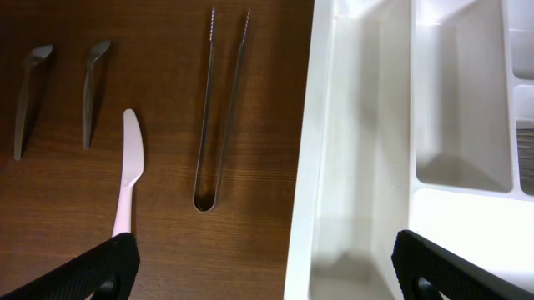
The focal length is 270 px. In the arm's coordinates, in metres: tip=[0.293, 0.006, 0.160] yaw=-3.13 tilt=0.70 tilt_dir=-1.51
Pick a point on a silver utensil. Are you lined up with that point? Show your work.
Silver utensil: at (39, 53)
Spot straight below the gripper: (273, 228)
Error right in the image ≈ -0.266 m
Error up in the image ≈ 0.188 m
Image right, in the arm's axes = (cos(yaw), sin(yaw)) = (cos(-3.13), sin(-3.13)) = (-1.000, -0.012)
Image up, in the arm's axes = (-sin(yaw), cos(yaw)) = (0.012, -1.000)
Move = error right × image right + error up × image up = -0.266 × (-1.000, -0.012) + 0.188 × (0.012, -1.000) = (0.268, -0.185) m
Goal = tip + move = (0.293, 0.006) + (0.268, -0.185) = (0.561, -0.179) m
Distance to move = √(0.268² + (-0.185)²) = 0.326 m
Lined up (within 0.02 m)? 0.326 ≥ 0.02, so no
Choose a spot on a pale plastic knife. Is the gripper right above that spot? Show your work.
Pale plastic knife: at (132, 157)
Spot straight below the gripper: (273, 228)
Error right in the image ≈ -0.145 m
Error up in the image ≈ 0.069 m
Image right, in the arm's axes = (cos(yaw), sin(yaw)) = (cos(-3.13), sin(-3.13)) = (-1.000, -0.012)
Image up, in the arm's axes = (-sin(yaw), cos(yaw)) = (0.012, -1.000)
Move = error right × image right + error up × image up = -0.145 × (-1.000, -0.012) + 0.069 × (0.012, -1.000) = (0.146, -0.067) m
Goal = tip + move = (0.293, 0.006) + (0.146, -0.067) = (0.439, -0.061) m
Distance to move = √(0.146² + (-0.067)²) = 0.161 m
Lined up (within 0.02 m)? 0.161 ≥ 0.02, so no
